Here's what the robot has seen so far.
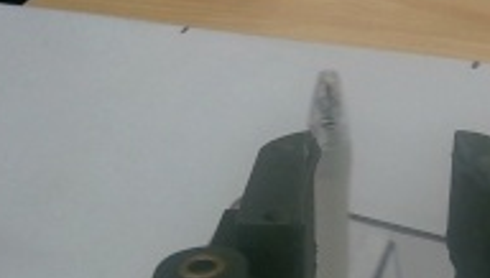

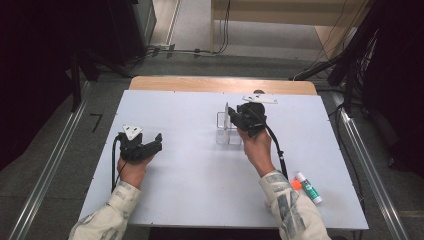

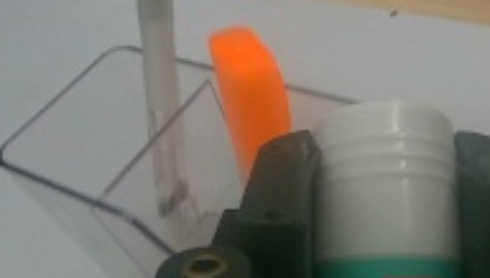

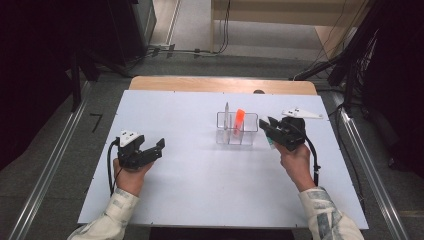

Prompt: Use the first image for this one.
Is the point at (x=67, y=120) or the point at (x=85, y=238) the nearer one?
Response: The point at (x=85, y=238)

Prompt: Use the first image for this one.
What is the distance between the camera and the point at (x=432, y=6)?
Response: Approximately 38.4 cm

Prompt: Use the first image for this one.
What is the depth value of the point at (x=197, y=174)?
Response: Approximately 30.7 cm

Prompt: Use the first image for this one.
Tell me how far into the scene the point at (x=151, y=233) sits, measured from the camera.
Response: Approximately 28.8 cm

